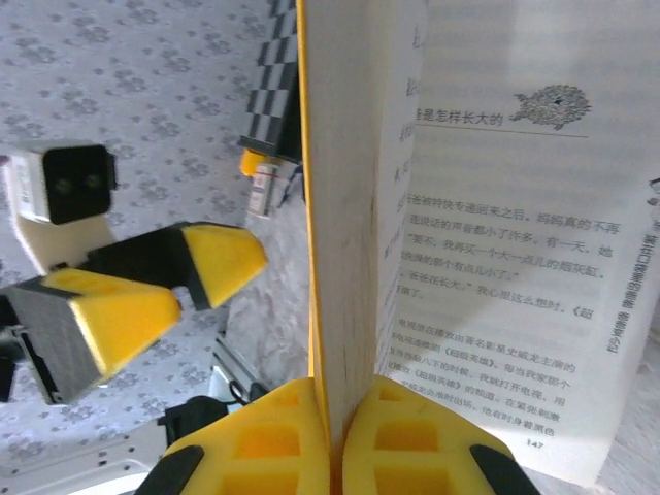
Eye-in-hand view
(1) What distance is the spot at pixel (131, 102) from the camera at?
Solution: 676 millimeters
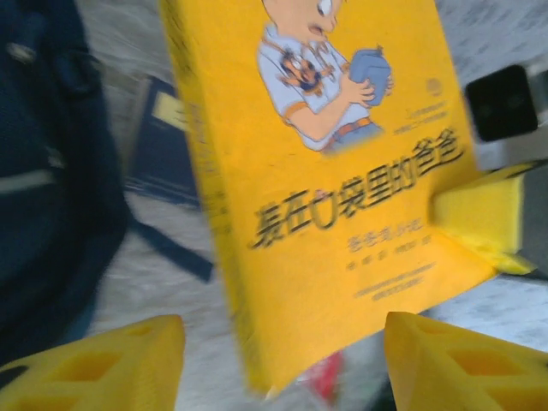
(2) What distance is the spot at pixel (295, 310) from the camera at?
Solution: 126 millimeters
